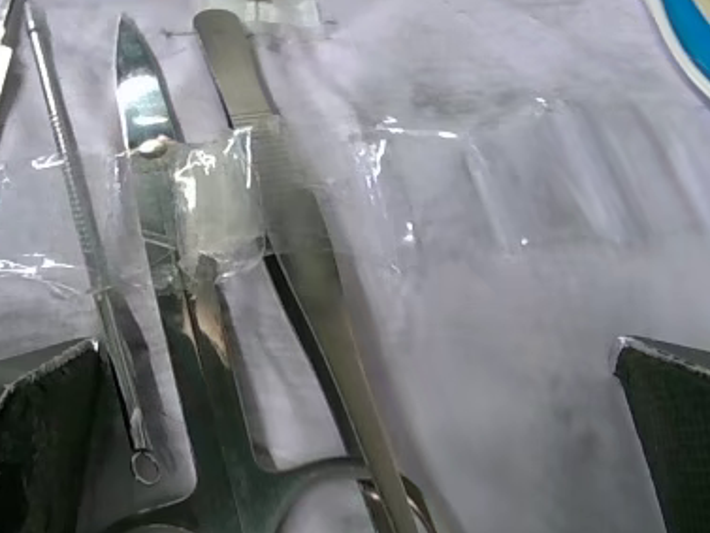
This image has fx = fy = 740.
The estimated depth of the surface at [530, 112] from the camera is 13 cm.
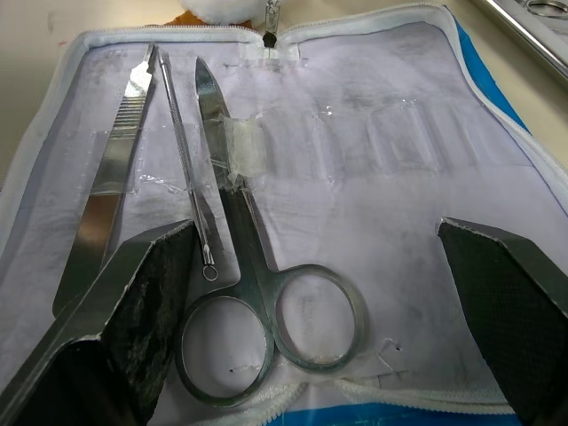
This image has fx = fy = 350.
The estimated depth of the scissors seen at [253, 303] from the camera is 9 cm.
